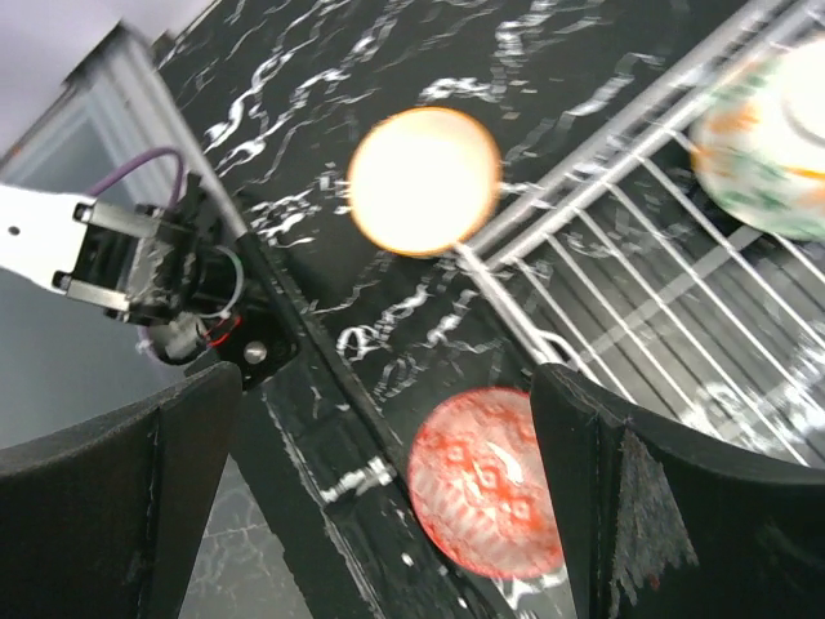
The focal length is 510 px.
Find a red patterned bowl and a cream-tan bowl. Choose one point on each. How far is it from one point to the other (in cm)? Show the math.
Red patterned bowl: pixel (480, 490), depth ≈ 36.6 cm
Cream-tan bowl: pixel (426, 170), depth ≈ 37.9 cm
Gap across the image ≈ 23.8 cm
Depth gap = 37.9 - 36.6 = 1.3 cm
Straight-line distance = sqrt(gap across the image^2 + depth gap^2) = sqrt(23.8^2 + 1.3^2) = 23.8 cm
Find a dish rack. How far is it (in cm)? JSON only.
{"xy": [623, 280], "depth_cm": 36.7}
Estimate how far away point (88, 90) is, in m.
0.557
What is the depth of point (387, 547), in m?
0.397
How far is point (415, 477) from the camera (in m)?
0.338
